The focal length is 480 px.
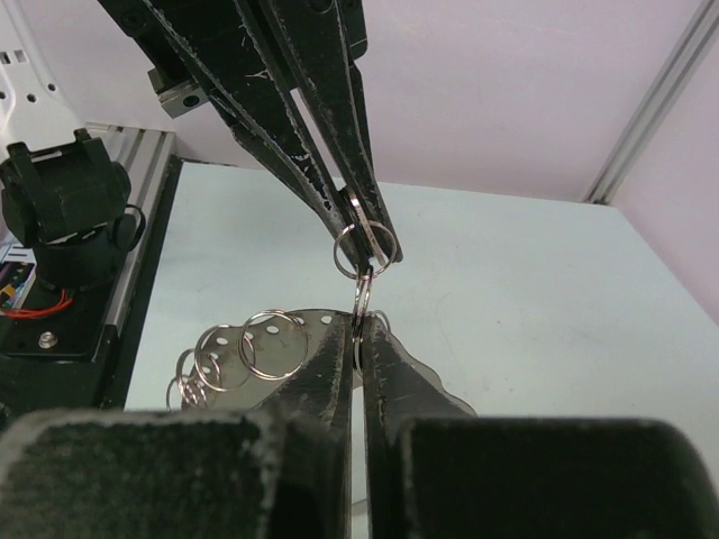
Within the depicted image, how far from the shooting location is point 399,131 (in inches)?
29.66

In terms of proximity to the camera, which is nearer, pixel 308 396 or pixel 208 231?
pixel 308 396

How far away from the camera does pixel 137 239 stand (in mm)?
512

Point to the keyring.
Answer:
(291, 336)

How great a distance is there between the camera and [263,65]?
0.124 meters

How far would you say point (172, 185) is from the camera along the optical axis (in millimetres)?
624

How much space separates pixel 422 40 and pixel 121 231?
0.463 m

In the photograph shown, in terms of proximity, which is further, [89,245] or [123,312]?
[123,312]

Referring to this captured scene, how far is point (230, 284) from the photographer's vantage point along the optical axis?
0.514 m

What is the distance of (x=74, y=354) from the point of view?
1.331 ft

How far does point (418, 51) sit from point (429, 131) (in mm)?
128

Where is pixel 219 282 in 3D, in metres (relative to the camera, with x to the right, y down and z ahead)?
(-0.148, 0.014, 0.513)

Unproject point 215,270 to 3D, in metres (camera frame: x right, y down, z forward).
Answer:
(-0.157, 0.001, 0.525)

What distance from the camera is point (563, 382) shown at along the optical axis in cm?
50.5

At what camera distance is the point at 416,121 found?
74.4 cm

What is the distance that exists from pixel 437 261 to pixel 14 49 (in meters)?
0.464

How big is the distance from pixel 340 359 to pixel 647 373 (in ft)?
1.819

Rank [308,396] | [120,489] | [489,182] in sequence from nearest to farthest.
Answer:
[120,489], [308,396], [489,182]
